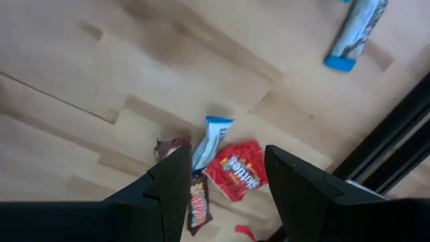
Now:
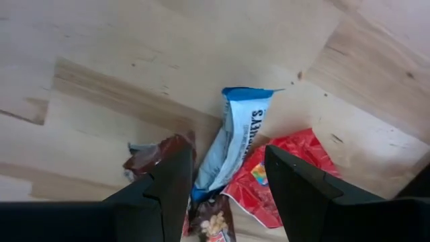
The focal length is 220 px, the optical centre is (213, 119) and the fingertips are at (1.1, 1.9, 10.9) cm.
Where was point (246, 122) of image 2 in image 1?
[216, 134]
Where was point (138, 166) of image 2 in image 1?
[161, 150]
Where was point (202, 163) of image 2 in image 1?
[194, 153]
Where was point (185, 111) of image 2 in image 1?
[187, 125]
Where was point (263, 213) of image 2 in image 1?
[228, 189]
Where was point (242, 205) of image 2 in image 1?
[215, 182]
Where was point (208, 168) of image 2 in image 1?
[196, 156]
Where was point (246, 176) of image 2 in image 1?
[218, 164]
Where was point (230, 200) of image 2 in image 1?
[207, 178]
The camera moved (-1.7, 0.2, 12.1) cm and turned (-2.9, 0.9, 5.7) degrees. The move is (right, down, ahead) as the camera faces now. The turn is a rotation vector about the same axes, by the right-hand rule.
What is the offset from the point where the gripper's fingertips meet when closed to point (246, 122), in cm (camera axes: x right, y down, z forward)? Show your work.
In image 1: (216, 134)
Lens distortion: small
Without the rotation = (216, 134) rotated by (2.9, -0.9, -5.7) degrees = (213, 123)
Parallax in x = 213 − 246 = -33 px
Pixels from centre = 213 − 213 = 0 px
Depth = (focal length × move right − pixels from centre × move ahead) / parallax = (220 × (-1.7) − 0 × 12.1) / (-33) = (-374 − 0) / (-33) = -374 / (-33) = 11.3 cm
Right of the camera = (x − centre x) × depth / focal length = (246 − 213) × 11.3 / 220 = 1.7 cm
Down from the camera = (y − centre y) × depth / focal length = (122 − 119) × 11.3 / 220 = 0.2 cm
From the fingertips = (right, down, depth) − fingertips = (1.7, 0.2, 11.3) − (1.1, 1.9, 10.9) = (0.6, -1.7, 0.4) cm
If I closed now, would that point be between the fingertips? maybe
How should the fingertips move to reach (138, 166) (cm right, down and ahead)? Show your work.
In image 1: (161, 150)
Lens distortion: small, but the parallax is too slight for a reliable depth
Depth ≈ 11.8 cm
Right of the camera = (x − centre x) × depth / focal length = (138 − 213) × 11.8 / 220 = -4.0 cm
Down from the camera = (y − centre y) × depth / focal length = (166 − 119) × 11.8 / 220 = 2.5 cm
From the fingertips = (right, down, depth) − fingertips = (-4.0, 2.5, 11.8) − (1.1, 1.9, 10.9) = (-5.1, 0.6, 0.9) cm
If I closed now, would that point be between the fingertips? no
